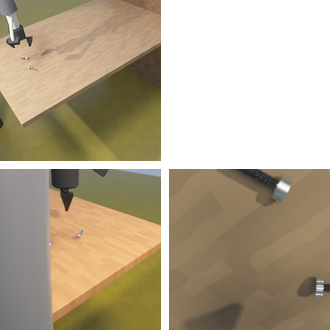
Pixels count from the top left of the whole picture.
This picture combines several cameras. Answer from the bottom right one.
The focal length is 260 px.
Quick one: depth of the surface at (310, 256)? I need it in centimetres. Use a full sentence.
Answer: Relative to the camera, the surface at (310, 256) sits at a depth of 22.0 centimetres.
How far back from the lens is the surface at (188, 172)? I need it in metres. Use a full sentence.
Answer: The surface at (188, 172) sits 0.202 metres from the camera.
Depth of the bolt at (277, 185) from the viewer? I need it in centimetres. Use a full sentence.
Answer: Measured from the camera, the bolt at (277, 185) is 18.2 centimetres away.
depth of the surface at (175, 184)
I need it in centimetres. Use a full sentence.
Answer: The distance from the camera to the surface at (175, 184) is 20.8 centimetres.
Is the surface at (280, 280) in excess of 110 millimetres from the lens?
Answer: yes
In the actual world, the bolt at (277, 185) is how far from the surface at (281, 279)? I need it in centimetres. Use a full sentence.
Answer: Between the bolt at (277, 185) and the surface at (281, 279), the distance is 9.0 centimetres.
